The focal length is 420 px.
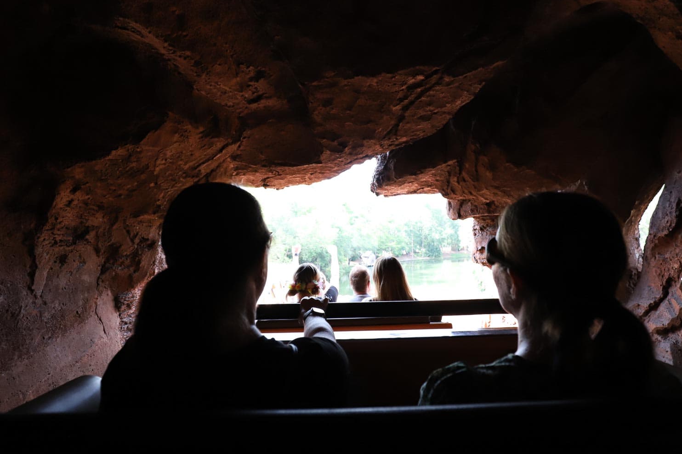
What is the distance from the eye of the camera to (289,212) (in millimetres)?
8669

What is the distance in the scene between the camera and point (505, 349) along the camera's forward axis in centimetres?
182

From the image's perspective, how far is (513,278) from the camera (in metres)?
0.92

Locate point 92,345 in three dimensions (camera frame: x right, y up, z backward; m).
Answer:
(-1.35, -0.64, -2.27)

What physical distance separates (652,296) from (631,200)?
646mm

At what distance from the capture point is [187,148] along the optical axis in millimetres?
2259

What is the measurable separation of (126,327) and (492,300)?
2189 millimetres

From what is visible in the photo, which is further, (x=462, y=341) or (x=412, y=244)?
(x=412, y=244)

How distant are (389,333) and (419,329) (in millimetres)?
489

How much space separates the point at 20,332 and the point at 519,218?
197 cm

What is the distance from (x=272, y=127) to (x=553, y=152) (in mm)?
1896

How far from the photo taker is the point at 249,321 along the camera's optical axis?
90 cm

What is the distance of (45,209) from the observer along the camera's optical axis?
1.84m

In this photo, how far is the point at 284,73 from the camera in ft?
6.92

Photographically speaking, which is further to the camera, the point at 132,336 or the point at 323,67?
the point at 323,67

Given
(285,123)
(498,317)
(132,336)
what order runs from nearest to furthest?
(132,336) < (285,123) < (498,317)

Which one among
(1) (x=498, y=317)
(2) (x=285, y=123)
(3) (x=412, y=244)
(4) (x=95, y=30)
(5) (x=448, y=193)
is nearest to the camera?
(4) (x=95, y=30)

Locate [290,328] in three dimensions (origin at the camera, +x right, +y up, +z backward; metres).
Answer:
(-0.25, -0.50, -2.07)

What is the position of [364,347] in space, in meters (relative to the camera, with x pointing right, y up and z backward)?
(0.09, -0.48, -1.69)

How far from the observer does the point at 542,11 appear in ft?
6.11

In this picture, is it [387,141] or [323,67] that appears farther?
[387,141]

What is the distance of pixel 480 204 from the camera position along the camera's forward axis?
4.24 m

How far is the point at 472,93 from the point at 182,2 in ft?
4.64
